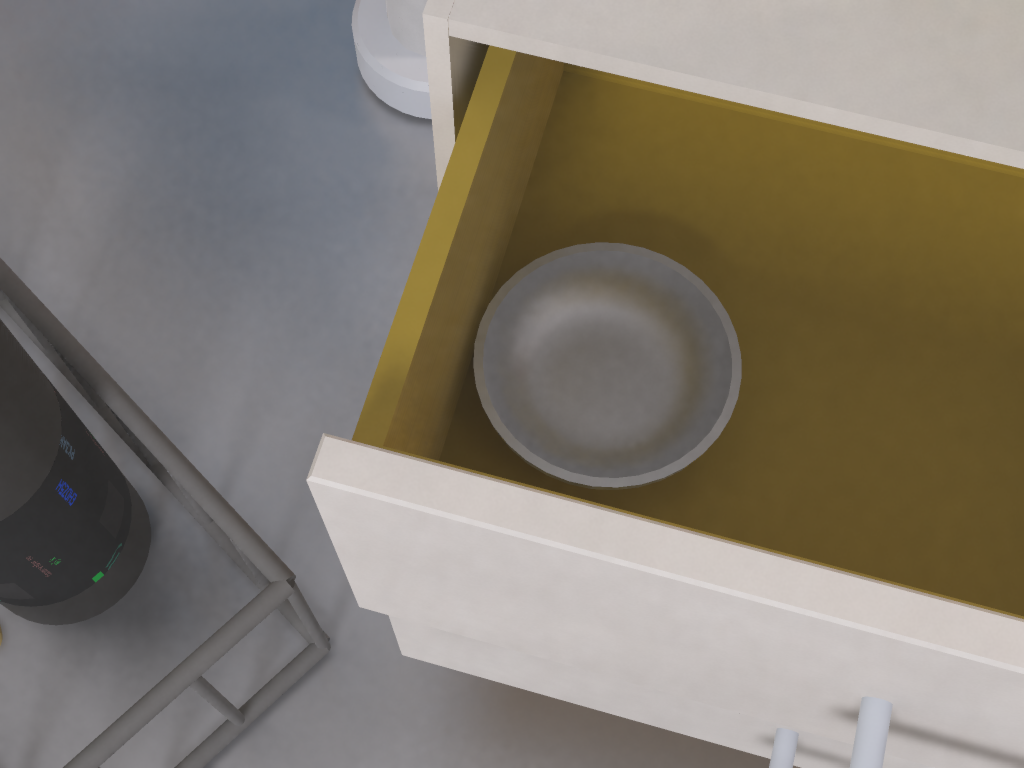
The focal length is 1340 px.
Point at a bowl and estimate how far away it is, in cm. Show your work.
Position in the image: (607, 365)
Edge pixels: (515, 273), (698, 456)
Size in pixels = √((698 − 515)² + (456 − 273)²) = 259 px
Physical size ≈ 8.4 cm
Distance = focal length × physical size / size in pixels = 1340 × 8.4 / 259 = 43.5 cm
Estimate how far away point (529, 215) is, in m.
0.471
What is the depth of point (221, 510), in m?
0.576
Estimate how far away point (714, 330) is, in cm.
43.4
